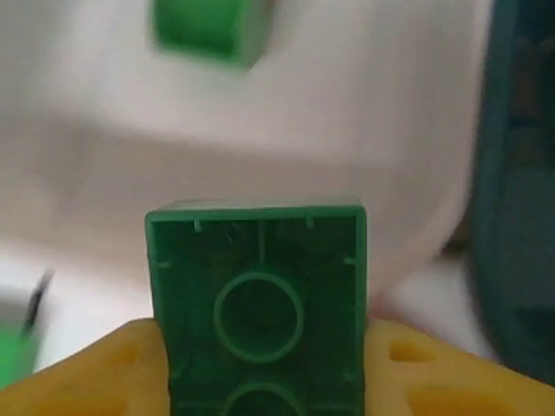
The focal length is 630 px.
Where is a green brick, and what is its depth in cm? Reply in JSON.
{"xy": [260, 290], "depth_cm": 7.6}
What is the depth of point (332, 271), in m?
0.07
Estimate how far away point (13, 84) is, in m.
0.22
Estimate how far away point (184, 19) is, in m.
0.20
